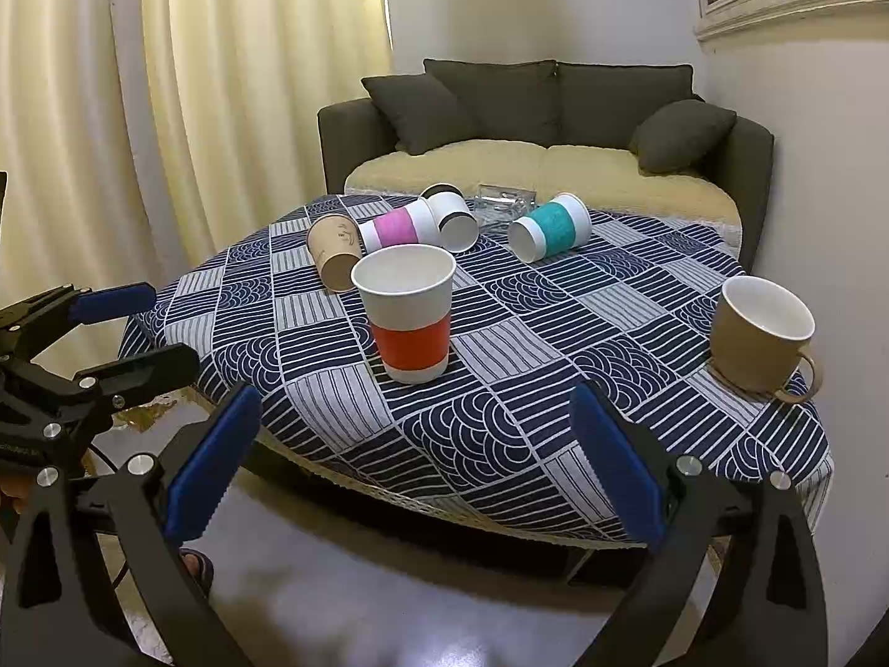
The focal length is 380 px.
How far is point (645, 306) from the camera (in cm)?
35.1
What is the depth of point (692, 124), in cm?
76.4
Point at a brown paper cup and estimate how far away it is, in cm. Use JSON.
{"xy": [333, 251], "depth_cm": 41.4}
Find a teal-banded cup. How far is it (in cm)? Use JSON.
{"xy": [549, 227], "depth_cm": 43.0}
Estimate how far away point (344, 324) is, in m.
0.374
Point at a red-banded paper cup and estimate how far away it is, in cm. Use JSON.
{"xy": [408, 309], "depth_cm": 24.9}
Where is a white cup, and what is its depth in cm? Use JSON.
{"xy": [456, 219], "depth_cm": 47.4}
